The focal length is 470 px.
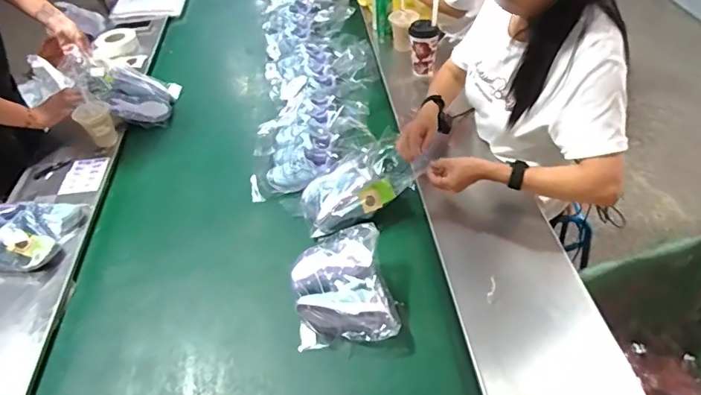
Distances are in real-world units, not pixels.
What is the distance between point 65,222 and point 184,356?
48.2cm

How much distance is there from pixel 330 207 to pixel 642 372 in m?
0.879

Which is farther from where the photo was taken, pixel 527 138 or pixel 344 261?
pixel 527 138

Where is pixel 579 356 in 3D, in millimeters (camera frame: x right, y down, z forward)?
(385, 267, 790)

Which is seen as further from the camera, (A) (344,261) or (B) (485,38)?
(B) (485,38)

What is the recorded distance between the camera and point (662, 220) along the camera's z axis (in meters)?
1.800

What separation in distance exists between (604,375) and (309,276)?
1.755 ft

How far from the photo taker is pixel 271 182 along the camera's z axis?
1166mm

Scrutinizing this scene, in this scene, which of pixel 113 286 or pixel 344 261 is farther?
pixel 113 286

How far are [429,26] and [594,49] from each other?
56.7cm

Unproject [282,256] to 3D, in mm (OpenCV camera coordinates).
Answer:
(-148, 127, 1025)

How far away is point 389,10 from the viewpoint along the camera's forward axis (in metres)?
1.571

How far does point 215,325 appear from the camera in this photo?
928 millimetres

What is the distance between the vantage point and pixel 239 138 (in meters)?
1.354

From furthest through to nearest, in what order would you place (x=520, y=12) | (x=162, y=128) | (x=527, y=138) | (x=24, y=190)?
1. (x=162, y=128)
2. (x=24, y=190)
3. (x=527, y=138)
4. (x=520, y=12)

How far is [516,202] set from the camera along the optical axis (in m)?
1.052

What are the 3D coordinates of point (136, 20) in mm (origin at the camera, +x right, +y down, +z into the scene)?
(-876, -723, 1924)

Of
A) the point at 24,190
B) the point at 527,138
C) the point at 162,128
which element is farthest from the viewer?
the point at 162,128

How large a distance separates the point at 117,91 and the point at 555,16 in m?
1.208

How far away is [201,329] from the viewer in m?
0.922

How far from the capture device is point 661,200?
6.232ft

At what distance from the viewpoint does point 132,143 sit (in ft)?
4.563

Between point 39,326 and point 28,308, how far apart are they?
0.055 m
